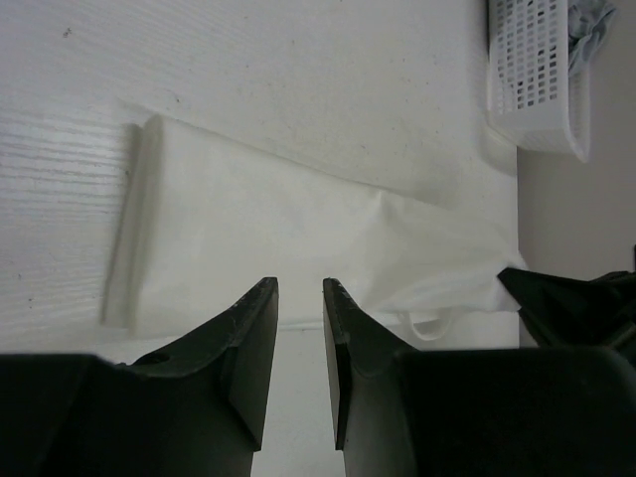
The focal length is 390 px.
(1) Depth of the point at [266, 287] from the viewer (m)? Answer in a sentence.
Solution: The depth is 0.131 metres.
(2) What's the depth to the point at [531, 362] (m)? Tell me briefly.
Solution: Depth: 0.033 metres.
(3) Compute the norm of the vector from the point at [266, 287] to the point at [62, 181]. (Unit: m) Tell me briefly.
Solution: Close to 0.108 metres.
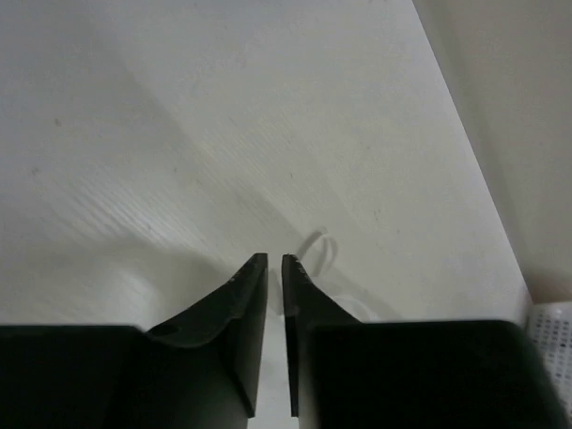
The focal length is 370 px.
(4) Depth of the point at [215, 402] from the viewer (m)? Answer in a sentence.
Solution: The depth is 0.060 metres.
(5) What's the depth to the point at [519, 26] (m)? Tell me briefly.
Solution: Depth: 0.377 metres.
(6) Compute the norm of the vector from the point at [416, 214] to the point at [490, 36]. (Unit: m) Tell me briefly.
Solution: Close to 0.211 metres.
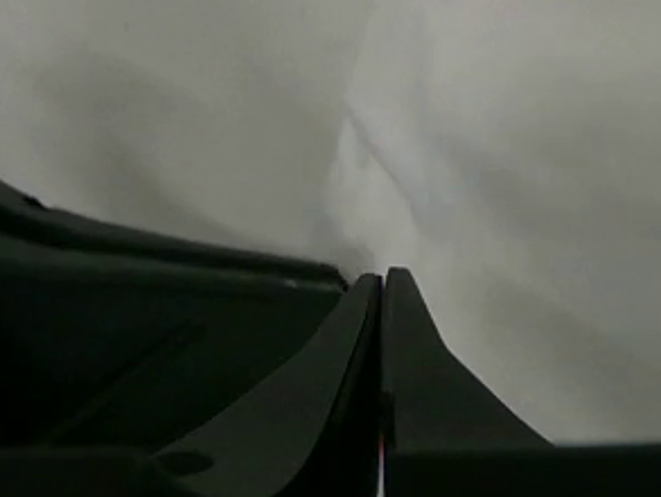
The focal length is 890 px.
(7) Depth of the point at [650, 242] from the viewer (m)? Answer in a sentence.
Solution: The depth is 0.184 metres.
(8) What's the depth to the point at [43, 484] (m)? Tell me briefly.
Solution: Depth: 0.035 metres.
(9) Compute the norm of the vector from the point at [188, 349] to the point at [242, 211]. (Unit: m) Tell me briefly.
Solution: Close to 0.082 metres.
